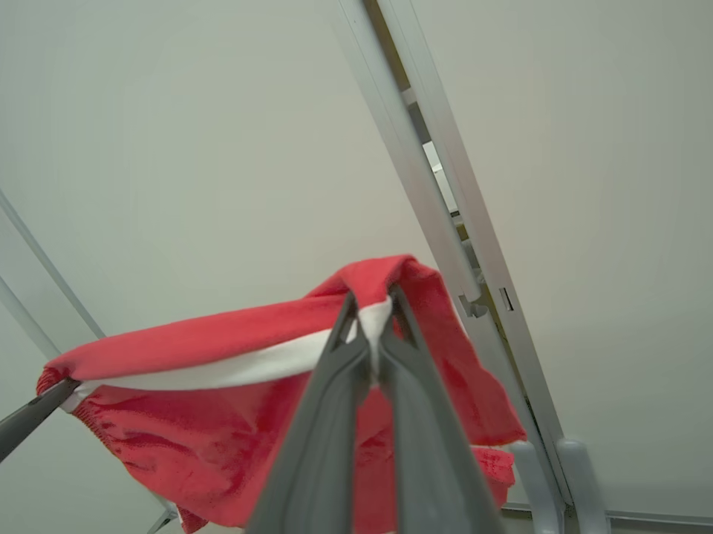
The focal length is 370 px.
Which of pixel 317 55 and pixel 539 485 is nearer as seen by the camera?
pixel 317 55

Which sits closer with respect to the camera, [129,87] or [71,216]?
[129,87]

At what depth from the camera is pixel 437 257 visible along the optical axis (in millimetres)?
475

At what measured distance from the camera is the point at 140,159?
60.8cm

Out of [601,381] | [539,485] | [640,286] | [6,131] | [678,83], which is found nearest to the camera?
[678,83]

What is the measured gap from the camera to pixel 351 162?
46.2cm

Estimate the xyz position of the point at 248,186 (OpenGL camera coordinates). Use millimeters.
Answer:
(-157, 118, -543)

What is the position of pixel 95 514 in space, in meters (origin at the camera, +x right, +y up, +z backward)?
(-0.689, -0.656, -0.951)

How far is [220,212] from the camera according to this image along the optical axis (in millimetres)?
586

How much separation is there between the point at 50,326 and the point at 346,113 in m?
1.038

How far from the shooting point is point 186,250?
2.161 ft

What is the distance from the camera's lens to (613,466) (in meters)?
0.492

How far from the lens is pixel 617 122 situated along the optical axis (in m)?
0.336

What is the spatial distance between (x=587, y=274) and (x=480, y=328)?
146 millimetres

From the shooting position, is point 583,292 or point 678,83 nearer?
point 678,83

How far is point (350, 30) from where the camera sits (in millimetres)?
388

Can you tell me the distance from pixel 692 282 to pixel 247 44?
1.859ft

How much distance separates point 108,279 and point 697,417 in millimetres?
1033

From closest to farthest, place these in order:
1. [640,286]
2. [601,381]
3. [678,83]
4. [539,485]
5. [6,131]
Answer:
[678,83]
[640,286]
[601,381]
[539,485]
[6,131]

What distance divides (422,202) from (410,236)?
1.91 inches

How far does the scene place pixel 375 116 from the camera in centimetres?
42.3

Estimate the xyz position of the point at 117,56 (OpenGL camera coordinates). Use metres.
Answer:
(-0.354, 0.313, -0.538)

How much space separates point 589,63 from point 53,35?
2.529ft
